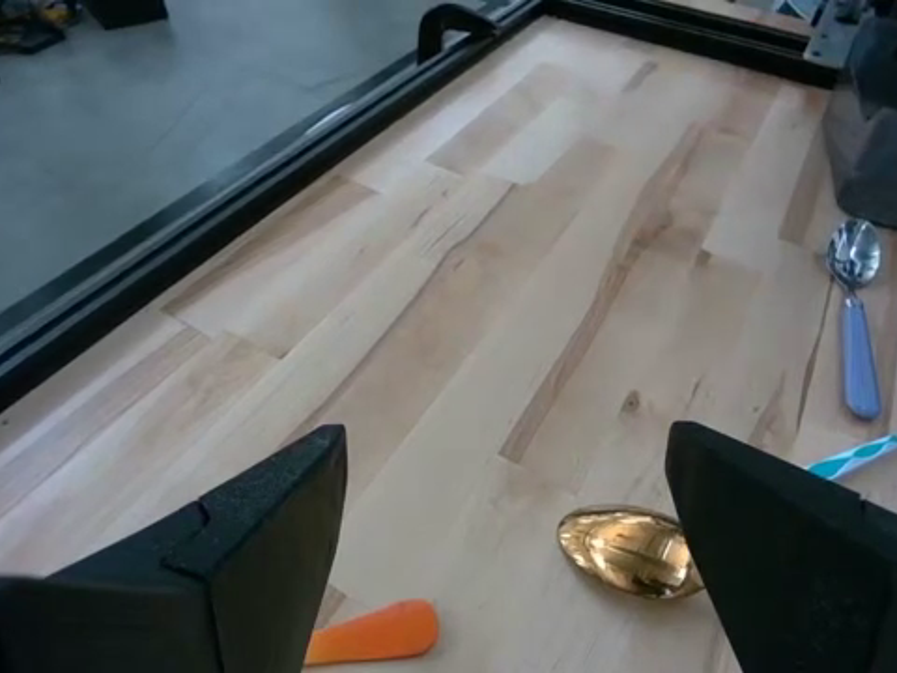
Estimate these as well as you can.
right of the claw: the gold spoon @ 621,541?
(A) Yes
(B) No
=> A
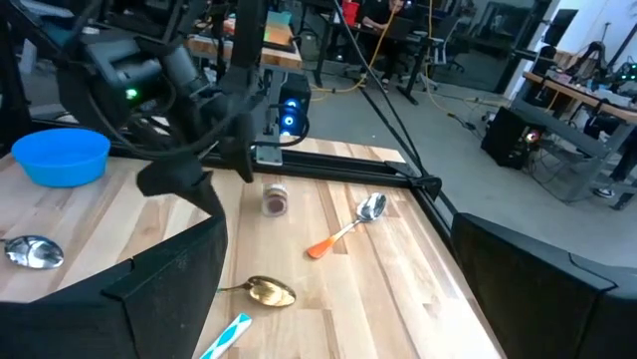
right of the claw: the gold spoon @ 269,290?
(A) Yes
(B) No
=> B
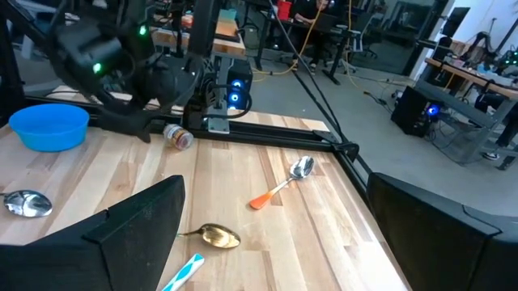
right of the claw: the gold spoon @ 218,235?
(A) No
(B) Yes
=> A
